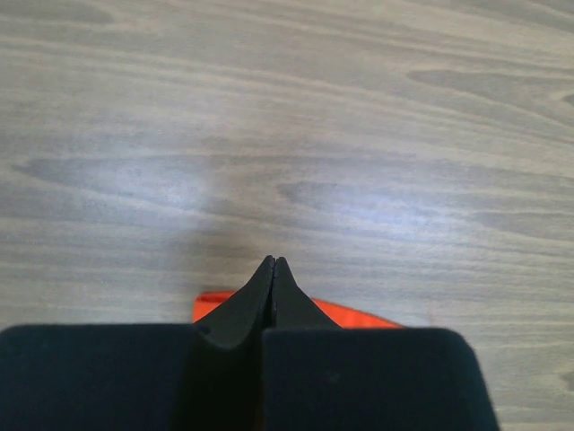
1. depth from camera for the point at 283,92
0.176 meters
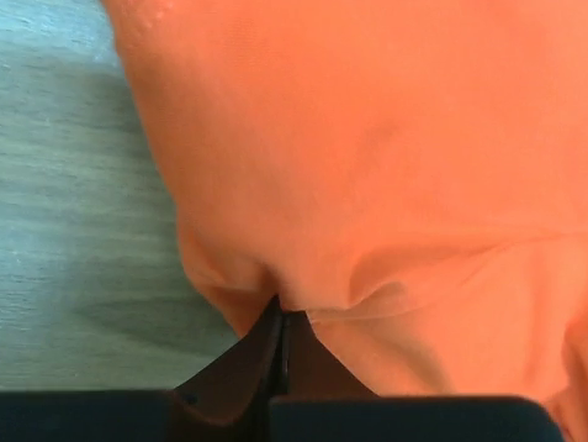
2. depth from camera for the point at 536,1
0.145 meters
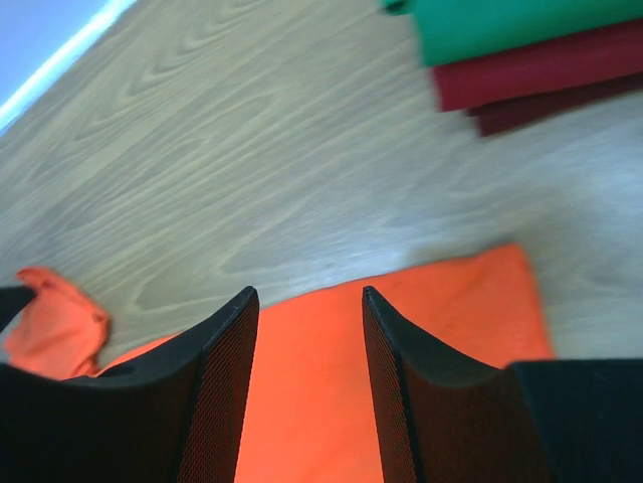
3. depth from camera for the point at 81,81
0.366 meters
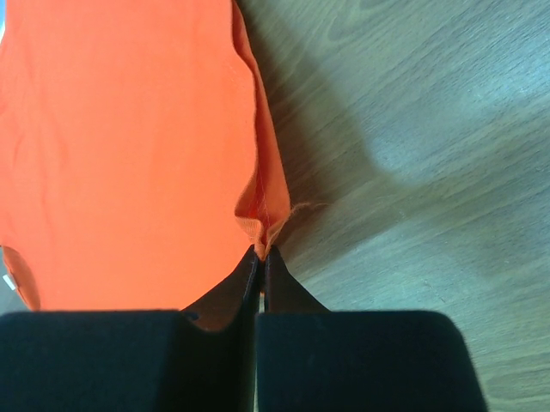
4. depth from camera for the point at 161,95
0.253 meters
